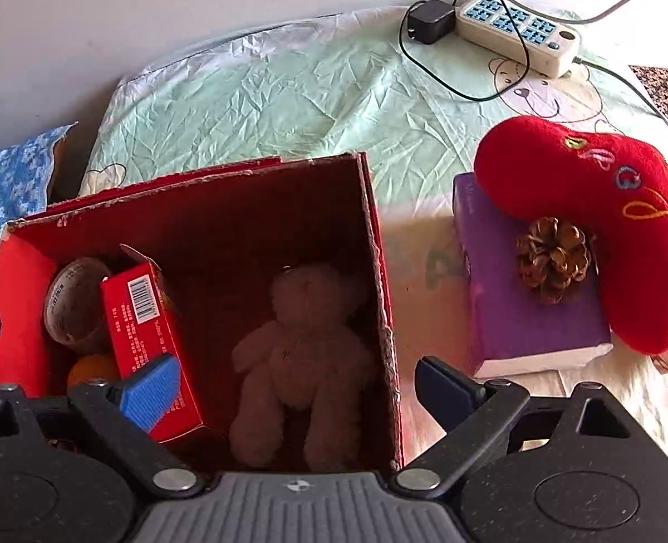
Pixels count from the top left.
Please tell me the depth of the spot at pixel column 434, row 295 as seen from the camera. 0.33 m.
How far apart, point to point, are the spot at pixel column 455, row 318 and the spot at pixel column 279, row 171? 0.18 m.
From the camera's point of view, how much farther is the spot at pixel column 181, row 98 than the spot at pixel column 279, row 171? 0.24 m.
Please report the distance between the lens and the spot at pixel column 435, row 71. 0.45 m.
